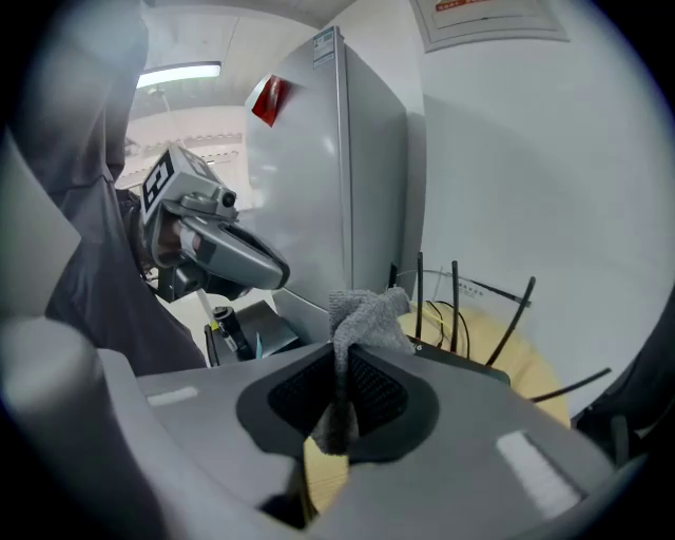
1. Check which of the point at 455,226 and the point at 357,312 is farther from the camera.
The point at 455,226.
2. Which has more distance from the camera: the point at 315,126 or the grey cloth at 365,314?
The point at 315,126.
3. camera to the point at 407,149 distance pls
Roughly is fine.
623 mm.
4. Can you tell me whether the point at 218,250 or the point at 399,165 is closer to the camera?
The point at 218,250.
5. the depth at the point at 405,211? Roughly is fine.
752 mm.
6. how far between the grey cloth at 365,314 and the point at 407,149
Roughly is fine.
843 mm.
